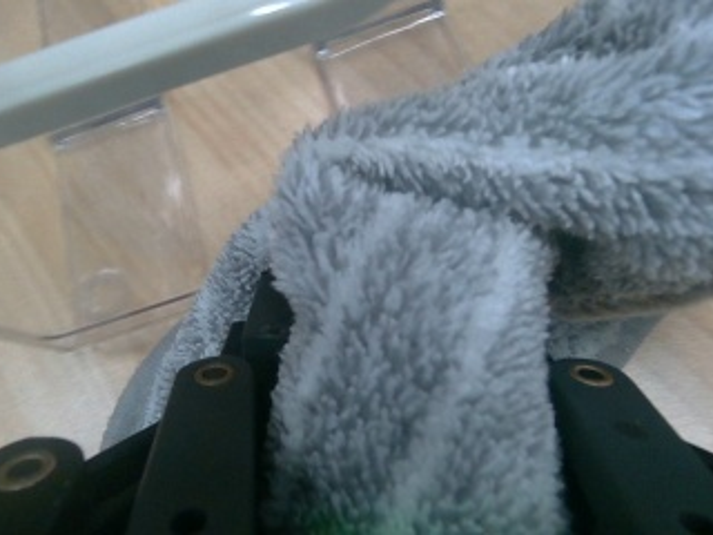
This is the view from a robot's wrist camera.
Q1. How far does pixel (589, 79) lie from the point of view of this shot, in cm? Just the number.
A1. 7.4

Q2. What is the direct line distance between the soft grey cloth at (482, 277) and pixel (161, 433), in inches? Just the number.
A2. 1.9

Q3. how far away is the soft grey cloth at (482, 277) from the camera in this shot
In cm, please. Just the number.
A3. 7.2

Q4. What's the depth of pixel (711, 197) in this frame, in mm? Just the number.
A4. 70

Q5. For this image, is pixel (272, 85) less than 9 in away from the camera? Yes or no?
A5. yes

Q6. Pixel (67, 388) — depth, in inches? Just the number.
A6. 5.5

